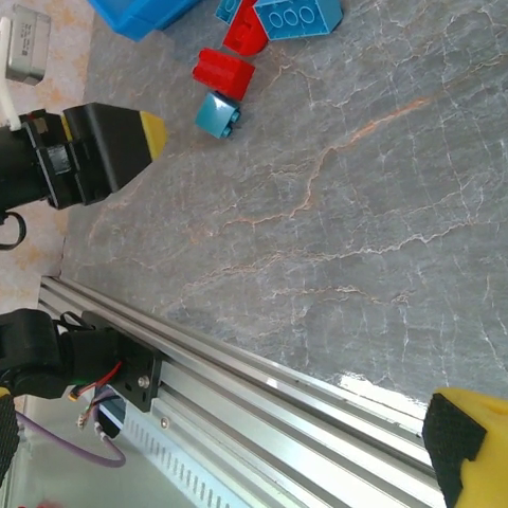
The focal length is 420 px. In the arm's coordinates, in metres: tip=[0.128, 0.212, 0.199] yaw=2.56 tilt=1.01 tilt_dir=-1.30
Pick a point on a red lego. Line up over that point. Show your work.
Red lego: pixel (224, 73)
Going straight down, the gripper lands at: (500, 350)
Offset right in the image: about -0.191 m
Offset up in the image: about 0.234 m
Image right, in the arm's axes = (cos(yaw), sin(yaw)) = (cos(2.56), sin(2.56)) = (-0.836, 0.549)
Image up, in the arm's axes = (-sin(yaw), cos(yaw)) = (-0.549, -0.836)
Move = offset right * image right + offset up * image up = -0.191 * (-0.836, 0.549) + 0.234 * (-0.549, -0.836) = (0.031, -0.300) m
Goal = tip + move = (0.128, 0.212) + (0.031, -0.300) = (0.159, -0.088) m
Length of the move = sqrt(0.031^2 + (-0.300)^2) = 0.302 m
Lined up before moving (within 0.02 m)? 0.302 >= 0.02, so no
